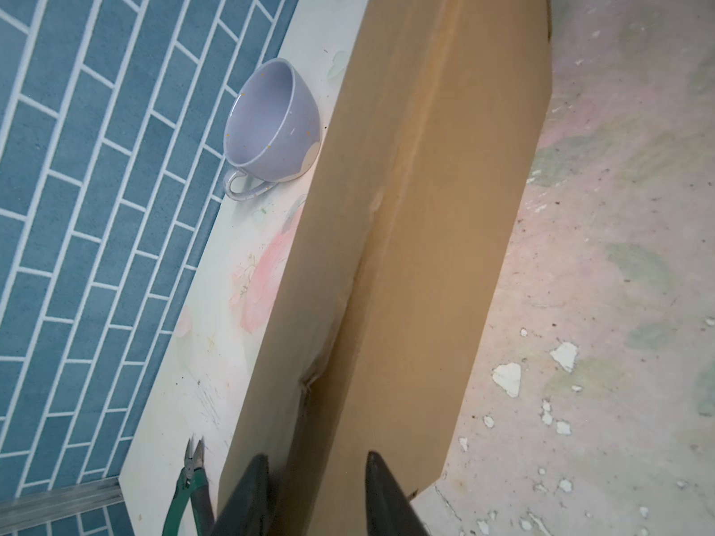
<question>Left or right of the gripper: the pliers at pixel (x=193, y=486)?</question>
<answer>left</answer>
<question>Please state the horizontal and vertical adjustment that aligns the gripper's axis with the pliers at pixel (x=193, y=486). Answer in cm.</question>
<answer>left: 16.1 cm, down: 30.9 cm</answer>
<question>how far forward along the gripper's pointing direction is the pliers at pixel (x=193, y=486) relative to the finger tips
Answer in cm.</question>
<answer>18.0 cm</answer>
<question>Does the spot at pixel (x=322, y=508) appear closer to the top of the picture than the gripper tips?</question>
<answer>no</answer>
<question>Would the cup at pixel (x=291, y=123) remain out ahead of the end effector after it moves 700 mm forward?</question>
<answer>no</answer>
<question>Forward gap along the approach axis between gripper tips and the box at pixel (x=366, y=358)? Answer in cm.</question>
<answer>1.6 cm</answer>
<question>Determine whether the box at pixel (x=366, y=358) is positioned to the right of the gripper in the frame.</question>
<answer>yes</answer>
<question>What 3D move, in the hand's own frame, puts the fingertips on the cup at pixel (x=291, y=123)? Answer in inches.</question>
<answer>left: 1.0 in, up: 3.5 in, forward: 11.1 in</answer>
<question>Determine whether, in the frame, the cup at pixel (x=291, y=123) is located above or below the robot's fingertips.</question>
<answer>above</answer>
